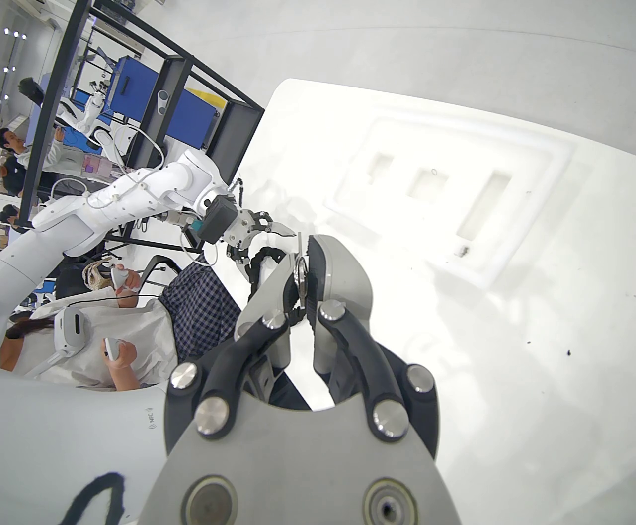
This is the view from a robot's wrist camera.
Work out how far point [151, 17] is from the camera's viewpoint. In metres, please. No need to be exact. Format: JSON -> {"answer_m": 3.76}
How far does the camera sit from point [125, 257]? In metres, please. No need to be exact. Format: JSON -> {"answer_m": 2.99}
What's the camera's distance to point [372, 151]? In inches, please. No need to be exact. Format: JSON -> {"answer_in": 17}
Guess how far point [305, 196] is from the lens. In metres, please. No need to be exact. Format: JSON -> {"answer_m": 0.55}
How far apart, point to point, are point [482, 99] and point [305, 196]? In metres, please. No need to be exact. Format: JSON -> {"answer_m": 0.83}
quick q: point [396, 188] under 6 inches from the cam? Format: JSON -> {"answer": false}
